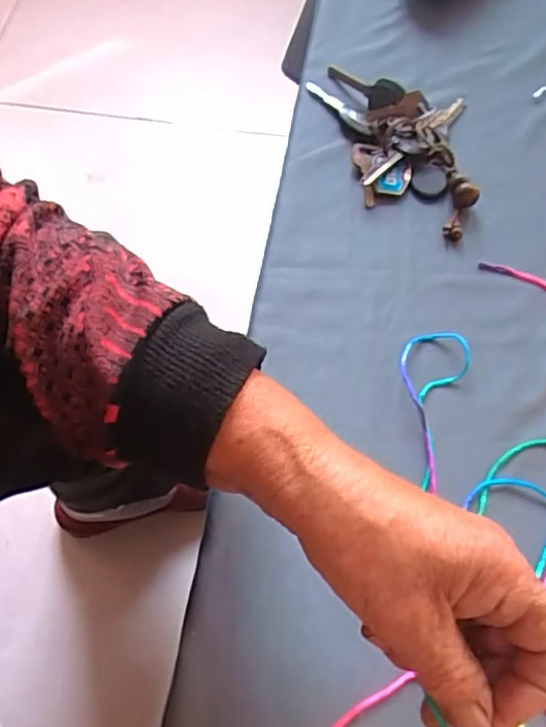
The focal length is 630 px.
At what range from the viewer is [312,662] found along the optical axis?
0.317 metres

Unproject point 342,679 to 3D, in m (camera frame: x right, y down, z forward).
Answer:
(0.036, 0.162, 0.313)

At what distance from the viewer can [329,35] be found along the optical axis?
0.554 m

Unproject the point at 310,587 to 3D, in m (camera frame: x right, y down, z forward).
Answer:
(0.021, 0.122, 0.336)

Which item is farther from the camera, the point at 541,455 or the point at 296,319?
the point at 296,319

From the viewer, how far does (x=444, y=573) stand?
8.70 inches

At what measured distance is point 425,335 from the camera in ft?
1.321

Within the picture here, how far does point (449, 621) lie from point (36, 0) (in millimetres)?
1556

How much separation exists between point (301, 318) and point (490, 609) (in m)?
0.230

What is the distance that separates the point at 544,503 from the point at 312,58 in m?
0.403

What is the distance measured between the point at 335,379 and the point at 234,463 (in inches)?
5.72

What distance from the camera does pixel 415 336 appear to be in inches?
15.77

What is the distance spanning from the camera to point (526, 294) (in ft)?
1.375

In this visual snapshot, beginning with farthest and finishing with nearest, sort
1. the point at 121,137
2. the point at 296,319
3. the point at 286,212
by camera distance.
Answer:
the point at 121,137 → the point at 286,212 → the point at 296,319

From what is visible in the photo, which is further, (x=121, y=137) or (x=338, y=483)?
(x=121, y=137)

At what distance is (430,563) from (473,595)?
2.1 cm

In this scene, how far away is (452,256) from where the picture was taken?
434 millimetres

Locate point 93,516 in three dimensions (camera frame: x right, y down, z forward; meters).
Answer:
(-0.196, 0.168, 0.690)

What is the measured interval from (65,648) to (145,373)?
1.975ft

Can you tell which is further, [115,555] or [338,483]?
[115,555]

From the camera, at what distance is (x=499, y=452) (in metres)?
0.365

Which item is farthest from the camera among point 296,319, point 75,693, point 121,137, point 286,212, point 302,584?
point 121,137

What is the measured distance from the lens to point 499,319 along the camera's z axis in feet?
1.338
